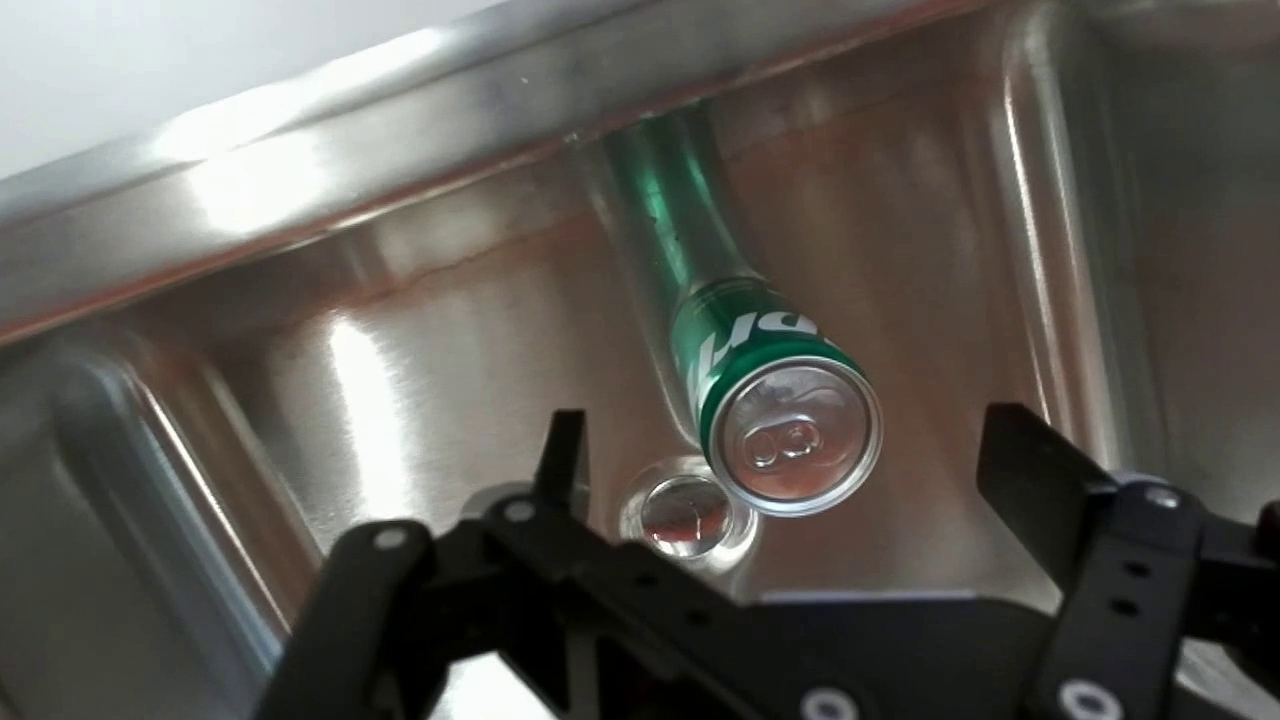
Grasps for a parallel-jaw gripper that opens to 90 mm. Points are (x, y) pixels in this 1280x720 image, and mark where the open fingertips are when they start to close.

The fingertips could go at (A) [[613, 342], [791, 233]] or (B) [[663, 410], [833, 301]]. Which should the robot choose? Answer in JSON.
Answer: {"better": "B", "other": "misses"}

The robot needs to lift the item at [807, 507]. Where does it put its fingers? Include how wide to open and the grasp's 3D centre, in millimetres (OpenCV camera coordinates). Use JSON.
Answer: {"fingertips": [[674, 448], [870, 339]], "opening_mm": 77, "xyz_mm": [43, 15, 251]}

